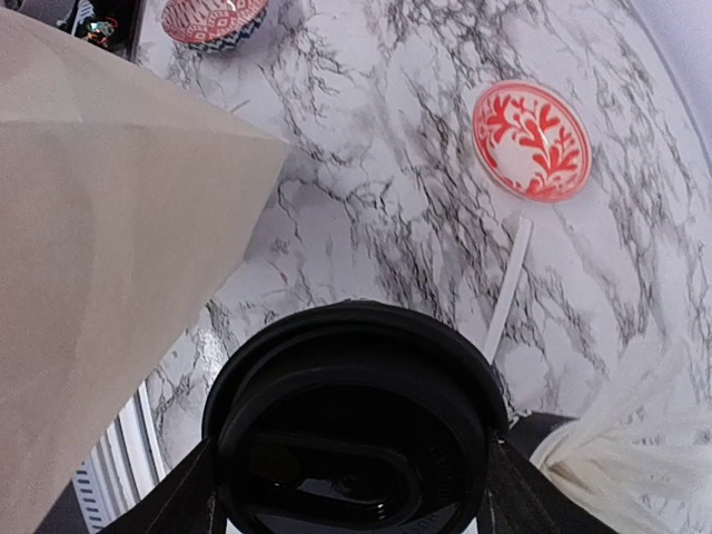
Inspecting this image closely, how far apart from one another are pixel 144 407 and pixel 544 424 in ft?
1.11

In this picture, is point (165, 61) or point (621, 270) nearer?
point (621, 270)

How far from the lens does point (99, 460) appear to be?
0.960ft

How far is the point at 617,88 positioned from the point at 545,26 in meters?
0.12

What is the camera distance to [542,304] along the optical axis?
317 millimetres

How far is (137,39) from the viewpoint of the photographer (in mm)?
368

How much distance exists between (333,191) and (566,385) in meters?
0.28

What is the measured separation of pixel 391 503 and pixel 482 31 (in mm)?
456

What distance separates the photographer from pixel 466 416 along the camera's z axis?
0.258 ft

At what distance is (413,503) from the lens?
0.08 metres

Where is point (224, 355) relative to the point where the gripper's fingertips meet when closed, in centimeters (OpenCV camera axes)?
(-10.6, 2.5, 21.6)

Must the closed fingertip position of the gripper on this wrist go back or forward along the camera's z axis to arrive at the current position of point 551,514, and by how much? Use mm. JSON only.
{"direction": "back", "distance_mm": 40}

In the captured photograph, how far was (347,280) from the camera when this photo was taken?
32.1cm

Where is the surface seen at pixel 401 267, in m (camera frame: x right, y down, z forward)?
(0.046, 0.002, 0.323)

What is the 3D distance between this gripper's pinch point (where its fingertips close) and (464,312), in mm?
244

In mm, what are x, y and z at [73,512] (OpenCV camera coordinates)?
(-297, 269, 282)

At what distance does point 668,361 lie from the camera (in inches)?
12.06

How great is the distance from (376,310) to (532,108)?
0.32 metres

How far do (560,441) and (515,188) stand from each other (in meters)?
0.19

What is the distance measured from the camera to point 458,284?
1.050ft

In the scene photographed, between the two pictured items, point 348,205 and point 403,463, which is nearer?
point 403,463

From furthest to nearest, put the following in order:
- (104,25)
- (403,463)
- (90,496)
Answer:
(104,25) → (90,496) → (403,463)

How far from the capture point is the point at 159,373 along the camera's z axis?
0.31m

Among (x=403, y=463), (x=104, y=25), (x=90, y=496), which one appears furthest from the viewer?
(x=104, y=25)

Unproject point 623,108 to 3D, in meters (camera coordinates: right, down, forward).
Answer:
(0.334, -0.189, 0.353)

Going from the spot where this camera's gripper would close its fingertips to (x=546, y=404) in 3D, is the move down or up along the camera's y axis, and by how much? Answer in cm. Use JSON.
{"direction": "down", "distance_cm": 7.6}

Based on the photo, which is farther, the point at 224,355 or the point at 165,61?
the point at 165,61
